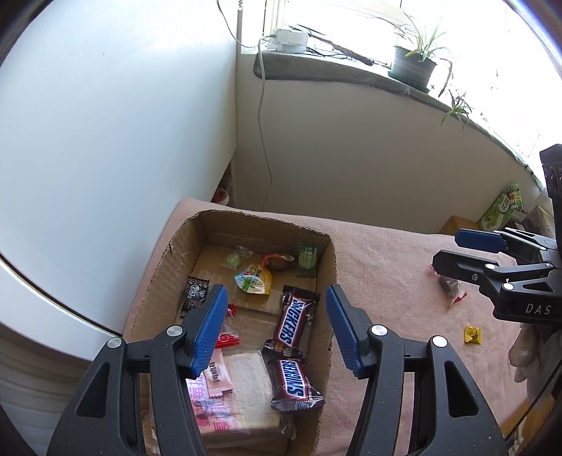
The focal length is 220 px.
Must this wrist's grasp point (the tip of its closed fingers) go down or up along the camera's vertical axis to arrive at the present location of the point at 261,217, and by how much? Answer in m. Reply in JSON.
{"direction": "up", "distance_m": 0.052}

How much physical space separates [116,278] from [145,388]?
0.416 ft

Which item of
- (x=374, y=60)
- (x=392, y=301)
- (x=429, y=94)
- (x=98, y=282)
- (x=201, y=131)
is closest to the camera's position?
(x=98, y=282)

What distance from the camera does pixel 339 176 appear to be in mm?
683

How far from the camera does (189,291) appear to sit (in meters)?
0.224

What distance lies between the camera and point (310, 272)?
0.258 metres

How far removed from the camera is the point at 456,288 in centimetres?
24.2

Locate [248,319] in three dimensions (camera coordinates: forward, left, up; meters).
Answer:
(0.225, 0.032, -0.095)

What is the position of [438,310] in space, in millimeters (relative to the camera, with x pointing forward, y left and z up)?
(241, -241, -116)

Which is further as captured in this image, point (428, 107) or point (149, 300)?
point (428, 107)

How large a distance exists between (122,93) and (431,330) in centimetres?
47.5

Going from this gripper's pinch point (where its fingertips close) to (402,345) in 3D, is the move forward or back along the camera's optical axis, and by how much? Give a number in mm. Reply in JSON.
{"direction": "back", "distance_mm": 71}

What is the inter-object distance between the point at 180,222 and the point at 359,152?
555mm

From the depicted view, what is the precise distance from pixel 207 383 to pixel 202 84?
1.454 feet

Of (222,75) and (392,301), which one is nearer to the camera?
(392,301)

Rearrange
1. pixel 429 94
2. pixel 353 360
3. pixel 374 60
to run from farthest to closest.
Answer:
1. pixel 374 60
2. pixel 429 94
3. pixel 353 360

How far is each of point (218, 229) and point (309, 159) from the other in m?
0.481

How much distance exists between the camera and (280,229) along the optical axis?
243mm

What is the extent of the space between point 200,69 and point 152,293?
36.5 cm

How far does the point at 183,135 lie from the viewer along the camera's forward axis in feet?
1.012

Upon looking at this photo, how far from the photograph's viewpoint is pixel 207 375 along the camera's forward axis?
0.146m

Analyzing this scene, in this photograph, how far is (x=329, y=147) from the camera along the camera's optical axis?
60.9cm

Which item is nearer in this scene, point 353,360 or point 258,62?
point 353,360

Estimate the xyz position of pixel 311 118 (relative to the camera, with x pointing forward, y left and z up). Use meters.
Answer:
(0.546, -0.098, 0.325)

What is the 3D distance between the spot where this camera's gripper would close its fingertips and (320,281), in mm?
125

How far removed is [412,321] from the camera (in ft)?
0.763

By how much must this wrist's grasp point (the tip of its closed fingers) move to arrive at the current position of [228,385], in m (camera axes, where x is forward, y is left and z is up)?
(0.013, 0.040, -0.092)
